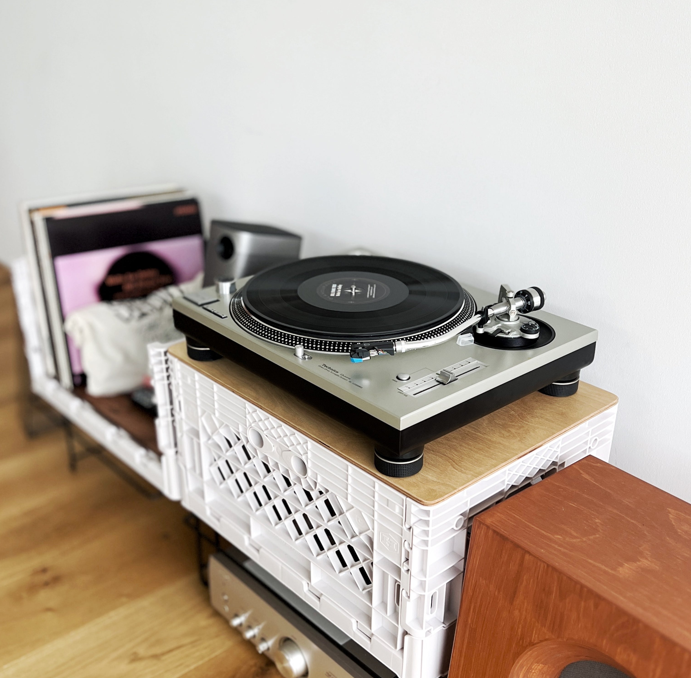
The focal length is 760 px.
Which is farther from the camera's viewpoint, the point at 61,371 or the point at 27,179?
the point at 27,179

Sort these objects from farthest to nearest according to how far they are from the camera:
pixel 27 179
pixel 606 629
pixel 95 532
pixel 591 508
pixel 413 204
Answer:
pixel 27 179, pixel 95 532, pixel 413 204, pixel 591 508, pixel 606 629

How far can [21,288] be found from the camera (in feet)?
5.40

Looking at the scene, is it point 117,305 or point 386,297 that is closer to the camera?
point 386,297

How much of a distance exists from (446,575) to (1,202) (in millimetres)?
2539

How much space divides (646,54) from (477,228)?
358mm

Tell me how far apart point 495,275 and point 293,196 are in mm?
516

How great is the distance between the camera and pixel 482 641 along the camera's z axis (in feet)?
2.75

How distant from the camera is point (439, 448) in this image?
904mm

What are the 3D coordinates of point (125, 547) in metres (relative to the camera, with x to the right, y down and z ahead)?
(-0.45, 0.43, 1.55)

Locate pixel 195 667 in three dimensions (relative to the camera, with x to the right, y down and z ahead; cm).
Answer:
(-25, 55, 126)

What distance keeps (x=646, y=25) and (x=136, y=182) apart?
144 centimetres

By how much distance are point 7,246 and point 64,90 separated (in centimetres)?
95

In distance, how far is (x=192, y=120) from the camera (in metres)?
1.74

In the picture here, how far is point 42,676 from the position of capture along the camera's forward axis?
1.24m

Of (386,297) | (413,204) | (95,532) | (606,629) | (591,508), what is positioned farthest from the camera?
(95,532)

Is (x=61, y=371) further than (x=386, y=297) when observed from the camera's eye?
Yes

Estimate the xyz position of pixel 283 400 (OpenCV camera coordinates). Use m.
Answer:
(-0.08, 0.08, 1.00)

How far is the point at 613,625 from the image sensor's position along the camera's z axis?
70 cm

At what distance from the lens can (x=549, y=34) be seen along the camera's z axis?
1023 millimetres

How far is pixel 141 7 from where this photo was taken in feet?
5.81

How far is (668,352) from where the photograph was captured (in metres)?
1.02

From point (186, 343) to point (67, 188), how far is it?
1.43 metres
